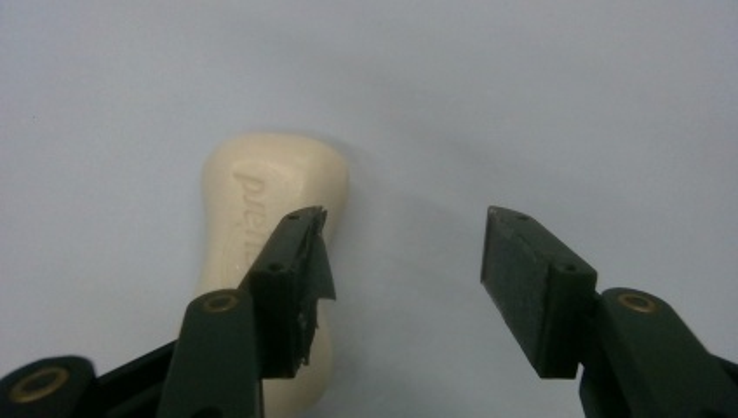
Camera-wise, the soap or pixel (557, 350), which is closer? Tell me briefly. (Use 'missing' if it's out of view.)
Going with pixel (557, 350).
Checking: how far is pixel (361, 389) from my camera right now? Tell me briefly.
Depth: 144 millimeters.
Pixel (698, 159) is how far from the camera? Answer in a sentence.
That's 168 millimeters.
